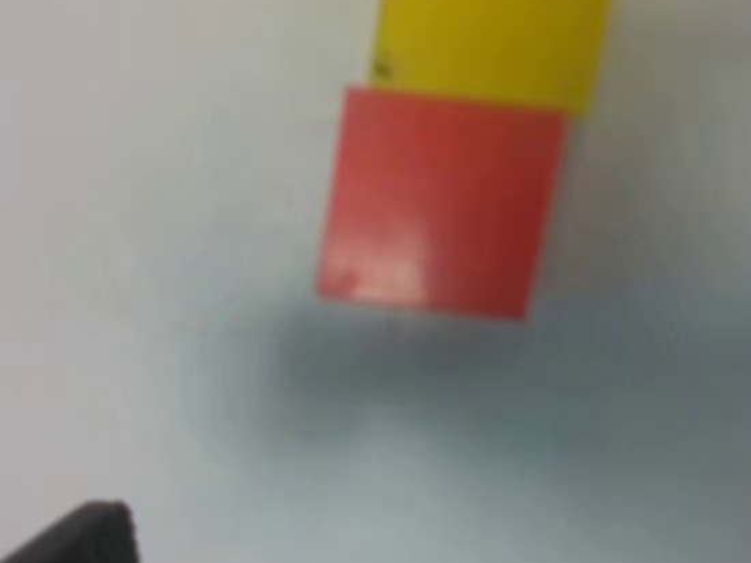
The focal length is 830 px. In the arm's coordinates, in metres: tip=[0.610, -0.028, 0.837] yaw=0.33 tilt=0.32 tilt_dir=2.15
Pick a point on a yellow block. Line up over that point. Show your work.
Yellow block: at (516, 48)
Where the gripper would land: (466, 425)
Error right in the picture: about 0.009 m
Error up in the picture: about 0.074 m
Picture right, in the arm's axes = (cos(yaw), sin(yaw)) = (cos(0.33), sin(0.33)) = (0.946, 0.324)
Picture up, in the arm's axes = (-sin(yaw), cos(yaw)) = (-0.324, 0.946)
Move = error right * picture right + error up * picture up = 0.009 * (0.946, 0.324) + 0.074 * (-0.324, 0.946) = (-0.015, 0.073) m
Target = tip + move = (0.610, -0.028) + (-0.015, 0.073) = (0.595, 0.045) m
Length of the move = sqrt((-0.015)^2 + 0.073^2) = 0.075 m
Lined up already (within 0.02 m)? 0.075 >= 0.02, so no
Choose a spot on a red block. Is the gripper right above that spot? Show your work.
Red block: at (444, 185)
Where the gripper would land: (466, 425)
Error right in the picture: about -0.003 m
Error up in the picture: about 0.052 m
Picture right, in the arm's axes = (cos(yaw), sin(yaw)) = (cos(0.33), sin(0.33)) = (0.946, 0.324)
Picture up, in the arm's axes = (-sin(yaw), cos(yaw)) = (-0.324, 0.946)
Move = error right * picture right + error up * picture up = -0.003 * (0.946, 0.324) + 0.052 * (-0.324, 0.946) = (-0.020, 0.048) m
Target = tip + move = (0.610, -0.028) + (-0.020, 0.048) = (0.590, 0.020) m
Length of the move = sqrt((-0.020)^2 + 0.048^2) = 0.052 m
Lined up (within 0.02 m)? 0.052 >= 0.02, so no
